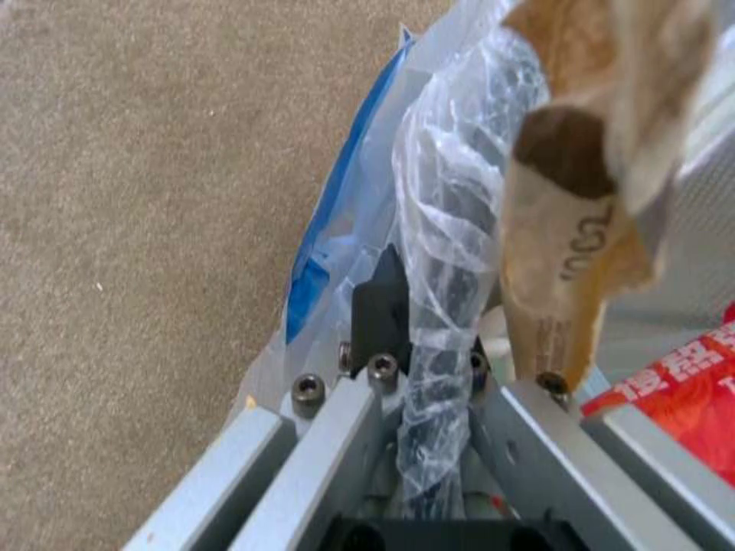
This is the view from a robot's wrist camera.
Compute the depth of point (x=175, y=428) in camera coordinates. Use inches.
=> It's roughly 13.2 in from the lens.
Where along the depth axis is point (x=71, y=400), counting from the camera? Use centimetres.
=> Looks like 30.7 cm.
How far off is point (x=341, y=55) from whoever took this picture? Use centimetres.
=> Around 42.4 cm.
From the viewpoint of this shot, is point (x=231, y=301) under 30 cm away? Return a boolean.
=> false
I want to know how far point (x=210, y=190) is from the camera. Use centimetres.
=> 35.9 cm, roughly.
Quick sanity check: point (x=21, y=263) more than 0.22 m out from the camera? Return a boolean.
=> true
